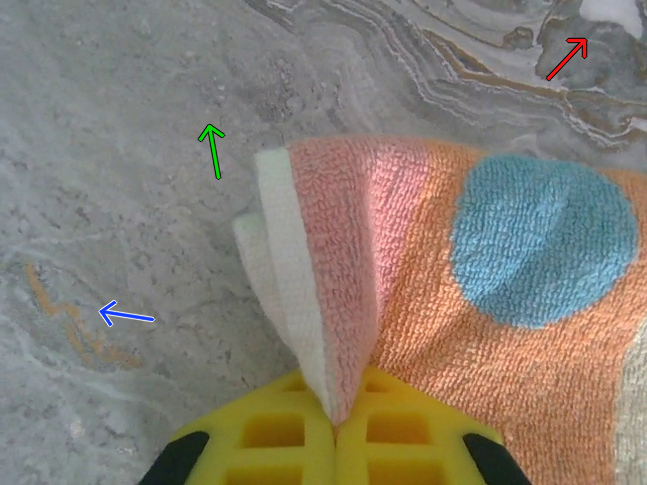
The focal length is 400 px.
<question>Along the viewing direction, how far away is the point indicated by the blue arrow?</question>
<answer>8.9 centimeters</answer>
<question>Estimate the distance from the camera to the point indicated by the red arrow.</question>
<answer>11.3 centimeters</answer>
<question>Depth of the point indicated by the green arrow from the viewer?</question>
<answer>9.4 centimeters</answer>
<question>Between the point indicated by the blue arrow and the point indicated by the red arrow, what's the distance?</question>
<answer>14.8 centimeters</answer>
